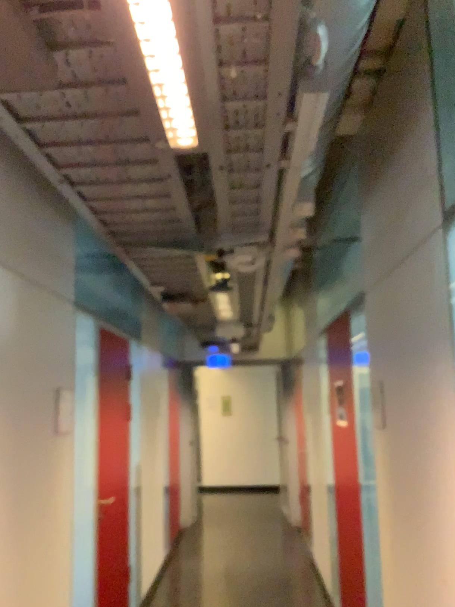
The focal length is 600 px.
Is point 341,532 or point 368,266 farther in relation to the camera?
point 341,532

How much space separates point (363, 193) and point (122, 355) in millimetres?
2131

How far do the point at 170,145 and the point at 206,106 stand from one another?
195mm

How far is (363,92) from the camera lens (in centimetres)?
284

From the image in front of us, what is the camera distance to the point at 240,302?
4.09 m

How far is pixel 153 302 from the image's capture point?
4099 mm

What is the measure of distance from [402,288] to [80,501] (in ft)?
6.59

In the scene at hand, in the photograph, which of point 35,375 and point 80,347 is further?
point 80,347

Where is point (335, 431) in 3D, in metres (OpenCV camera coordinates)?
(0.71, 0.84, 4.00)

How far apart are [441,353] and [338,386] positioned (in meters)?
2.16

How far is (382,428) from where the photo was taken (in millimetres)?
2719

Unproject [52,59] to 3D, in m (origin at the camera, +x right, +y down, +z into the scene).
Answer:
(-0.34, -0.47, 1.16)

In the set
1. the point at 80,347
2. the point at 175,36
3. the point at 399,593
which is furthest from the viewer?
the point at 80,347

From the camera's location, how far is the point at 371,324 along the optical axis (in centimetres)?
294

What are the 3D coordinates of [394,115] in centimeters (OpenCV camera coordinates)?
(65, -74, 239)

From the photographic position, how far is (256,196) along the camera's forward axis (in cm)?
209

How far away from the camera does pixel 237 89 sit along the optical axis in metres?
1.39

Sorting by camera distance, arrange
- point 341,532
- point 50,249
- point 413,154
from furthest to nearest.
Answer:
point 341,532
point 50,249
point 413,154

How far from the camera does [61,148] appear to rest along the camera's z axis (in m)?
1.68

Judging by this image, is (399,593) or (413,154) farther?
(399,593)

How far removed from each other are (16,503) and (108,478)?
1526 mm

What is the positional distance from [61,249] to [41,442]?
0.93 m

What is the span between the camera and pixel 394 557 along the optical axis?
259 cm
